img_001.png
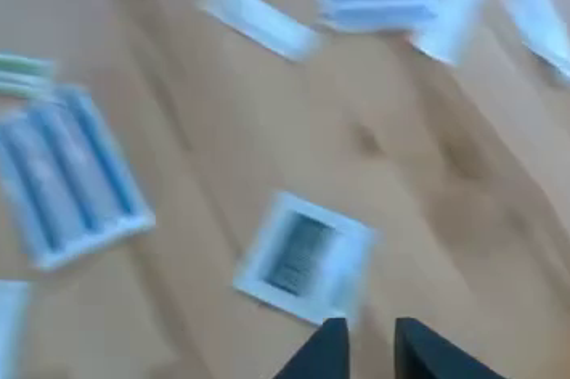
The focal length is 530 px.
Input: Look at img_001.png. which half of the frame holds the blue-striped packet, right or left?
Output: left
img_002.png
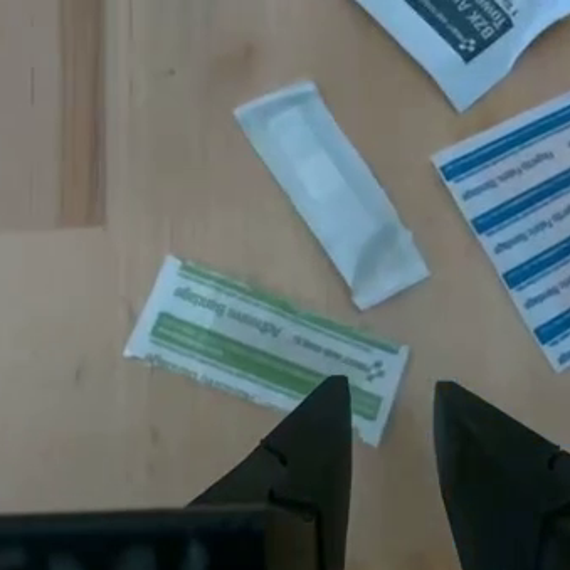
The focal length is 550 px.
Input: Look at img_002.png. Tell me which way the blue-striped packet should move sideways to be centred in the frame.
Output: left
